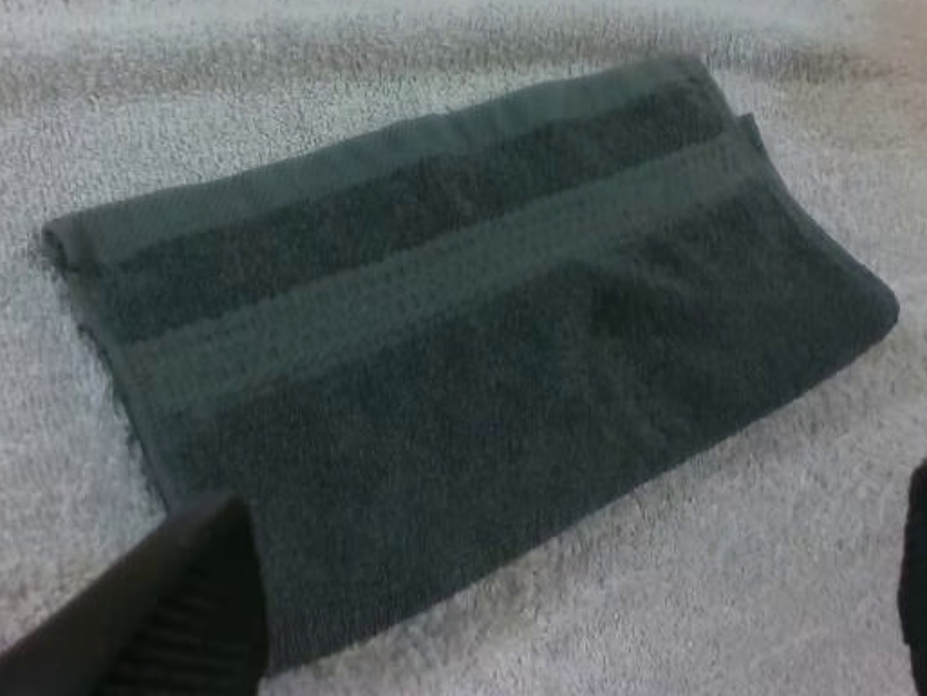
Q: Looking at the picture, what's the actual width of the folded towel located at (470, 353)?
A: roughly 6.1 in
